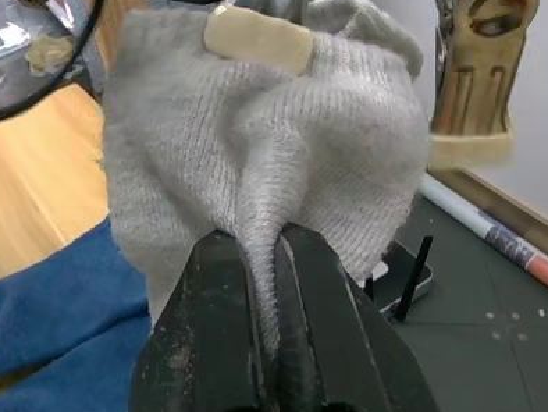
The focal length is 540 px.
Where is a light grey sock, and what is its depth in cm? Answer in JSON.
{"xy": [244, 149], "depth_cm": 9.9}
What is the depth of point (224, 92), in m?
0.103
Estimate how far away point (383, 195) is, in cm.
10.9
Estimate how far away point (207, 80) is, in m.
0.105
